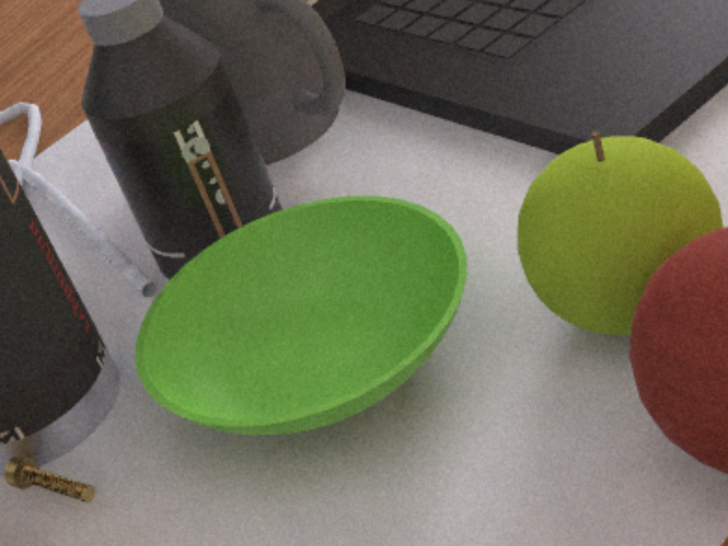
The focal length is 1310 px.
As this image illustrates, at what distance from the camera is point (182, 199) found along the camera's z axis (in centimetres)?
51.7

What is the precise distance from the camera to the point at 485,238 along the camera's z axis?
0.511 m

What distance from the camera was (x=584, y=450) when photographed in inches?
16.13

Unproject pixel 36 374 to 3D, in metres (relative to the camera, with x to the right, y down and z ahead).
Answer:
(-0.116, 0.036, 0.463)

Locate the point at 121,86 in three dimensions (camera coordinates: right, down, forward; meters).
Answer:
(-0.092, -0.071, 0.495)

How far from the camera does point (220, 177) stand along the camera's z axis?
0.518 metres

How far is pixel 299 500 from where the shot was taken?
0.429m

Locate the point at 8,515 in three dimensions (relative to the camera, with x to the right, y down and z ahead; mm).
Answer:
(-126, 86, 465)

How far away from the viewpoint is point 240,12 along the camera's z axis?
0.563 m

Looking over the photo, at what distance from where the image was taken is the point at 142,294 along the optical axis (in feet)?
1.793

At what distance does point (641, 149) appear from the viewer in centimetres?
42.0

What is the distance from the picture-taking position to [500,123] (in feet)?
1.826
